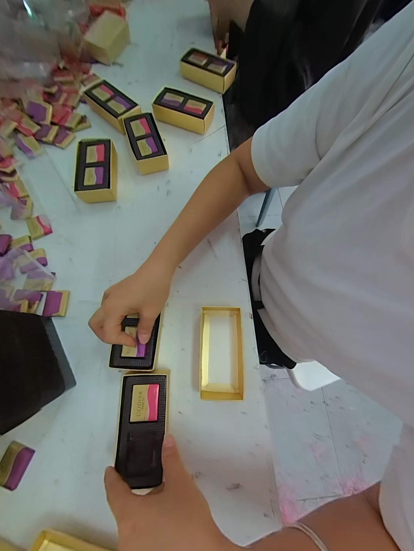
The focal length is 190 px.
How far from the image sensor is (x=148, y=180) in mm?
366

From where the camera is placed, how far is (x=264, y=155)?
0.26m

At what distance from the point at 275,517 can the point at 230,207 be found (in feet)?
1.30

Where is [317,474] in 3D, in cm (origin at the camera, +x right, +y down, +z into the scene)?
(46.5, 83.9, 81.0)

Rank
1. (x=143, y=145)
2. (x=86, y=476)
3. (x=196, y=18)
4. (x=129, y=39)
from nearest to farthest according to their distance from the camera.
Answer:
(x=86, y=476) → (x=143, y=145) → (x=129, y=39) → (x=196, y=18)

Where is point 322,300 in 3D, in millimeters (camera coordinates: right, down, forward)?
(140, 30, 234)

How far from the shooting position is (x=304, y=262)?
255 mm

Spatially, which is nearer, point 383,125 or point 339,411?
point 383,125

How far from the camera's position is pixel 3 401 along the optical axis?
0.18 metres

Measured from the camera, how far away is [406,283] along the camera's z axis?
0.535 feet

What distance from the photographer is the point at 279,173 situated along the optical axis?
0.846ft

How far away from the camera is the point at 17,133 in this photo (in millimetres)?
385

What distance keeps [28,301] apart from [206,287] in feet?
0.87

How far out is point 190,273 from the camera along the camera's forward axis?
31.3cm

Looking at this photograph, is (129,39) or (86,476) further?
(129,39)

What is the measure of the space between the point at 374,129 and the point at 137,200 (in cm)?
33.4

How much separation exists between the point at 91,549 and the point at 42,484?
9.0cm

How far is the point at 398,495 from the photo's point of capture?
0.543 feet

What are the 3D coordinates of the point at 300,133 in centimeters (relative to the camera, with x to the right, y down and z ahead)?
(10.7, -16.2, 21.9)

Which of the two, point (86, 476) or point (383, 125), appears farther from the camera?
point (86, 476)

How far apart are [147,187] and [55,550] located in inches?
19.48

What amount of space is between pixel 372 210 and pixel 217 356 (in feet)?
0.82

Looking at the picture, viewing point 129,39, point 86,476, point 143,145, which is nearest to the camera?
point 86,476
